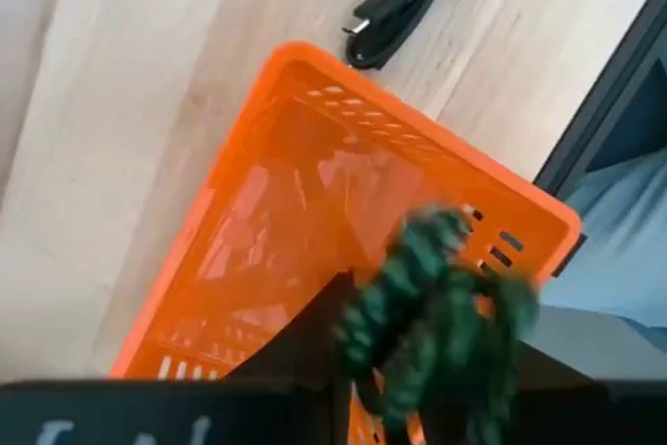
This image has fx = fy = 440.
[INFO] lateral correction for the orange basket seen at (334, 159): left
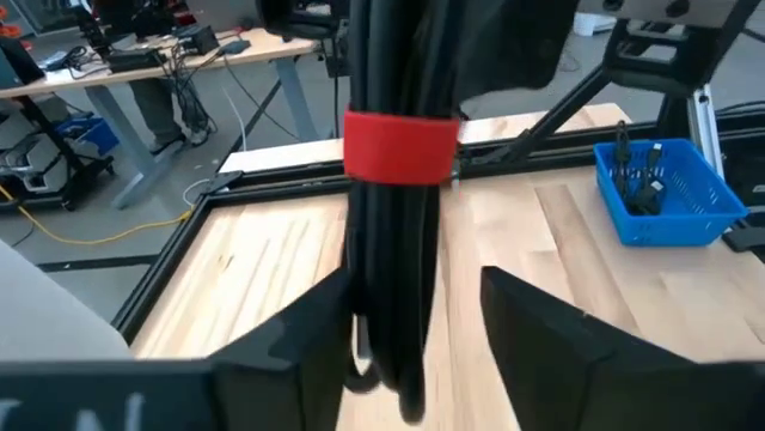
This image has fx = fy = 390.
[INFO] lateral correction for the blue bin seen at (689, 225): right
